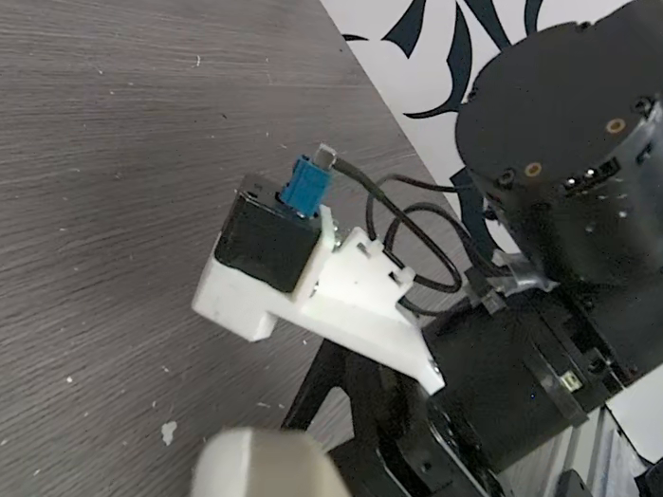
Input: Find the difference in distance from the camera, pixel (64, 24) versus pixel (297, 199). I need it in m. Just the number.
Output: 0.137
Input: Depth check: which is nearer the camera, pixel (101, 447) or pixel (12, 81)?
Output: pixel (101, 447)
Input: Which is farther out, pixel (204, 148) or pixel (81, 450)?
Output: pixel (204, 148)
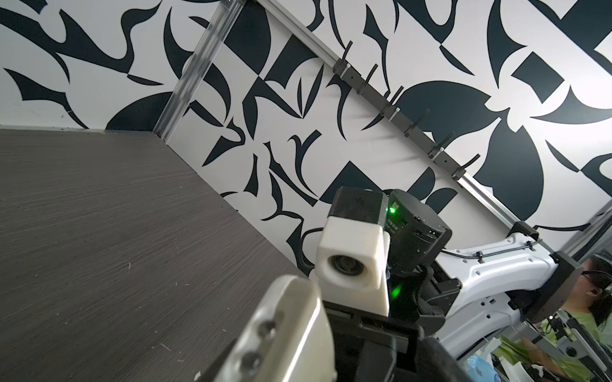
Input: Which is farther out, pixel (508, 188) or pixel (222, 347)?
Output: pixel (508, 188)
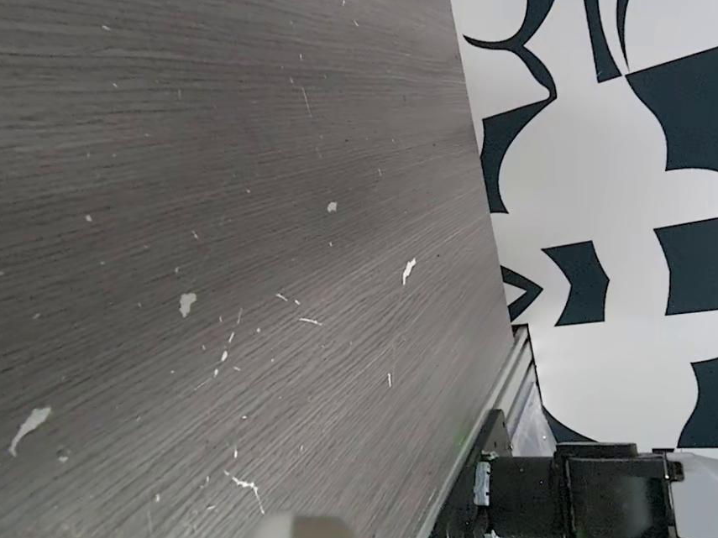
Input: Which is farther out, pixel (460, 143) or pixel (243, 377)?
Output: pixel (460, 143)
